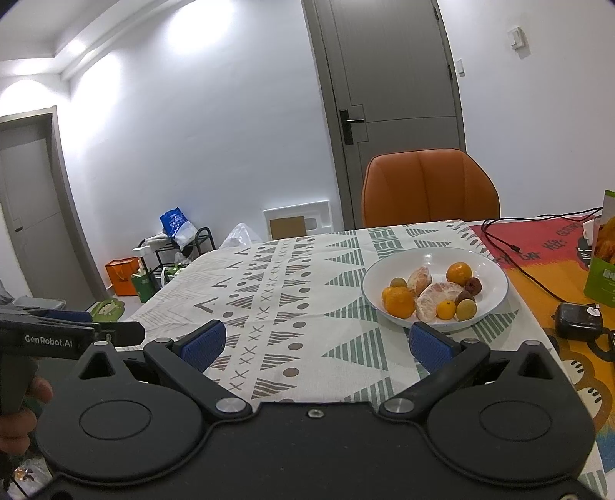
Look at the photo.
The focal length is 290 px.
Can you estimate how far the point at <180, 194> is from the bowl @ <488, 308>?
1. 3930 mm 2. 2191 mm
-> 2
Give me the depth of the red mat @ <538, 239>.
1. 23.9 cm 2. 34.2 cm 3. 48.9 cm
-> 3
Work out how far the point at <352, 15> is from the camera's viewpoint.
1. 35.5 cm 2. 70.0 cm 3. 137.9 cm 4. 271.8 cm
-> 3
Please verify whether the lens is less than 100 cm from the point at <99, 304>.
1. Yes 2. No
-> 2
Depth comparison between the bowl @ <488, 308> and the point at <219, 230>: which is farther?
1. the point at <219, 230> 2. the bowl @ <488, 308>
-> 1
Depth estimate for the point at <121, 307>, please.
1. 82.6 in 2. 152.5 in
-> 1
